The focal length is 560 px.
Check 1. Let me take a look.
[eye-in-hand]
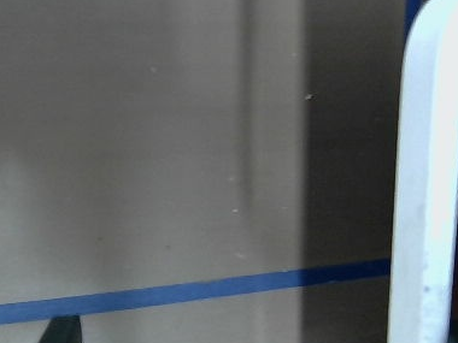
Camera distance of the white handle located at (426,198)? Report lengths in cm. 13.8
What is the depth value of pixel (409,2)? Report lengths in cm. 29.6
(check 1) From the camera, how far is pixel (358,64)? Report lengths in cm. 29.2
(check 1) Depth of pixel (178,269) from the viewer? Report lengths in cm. 28.0
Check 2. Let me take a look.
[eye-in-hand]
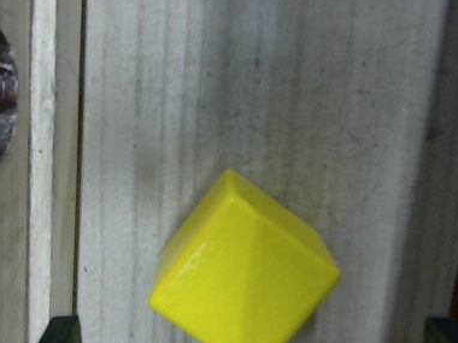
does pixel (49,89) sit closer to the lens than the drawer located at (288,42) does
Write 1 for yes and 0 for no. 1
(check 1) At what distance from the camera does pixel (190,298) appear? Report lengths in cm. 28.4
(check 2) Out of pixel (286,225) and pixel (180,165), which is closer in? pixel (286,225)
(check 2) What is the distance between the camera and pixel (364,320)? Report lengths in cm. 25.1
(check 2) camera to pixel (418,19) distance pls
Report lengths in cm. 22.5
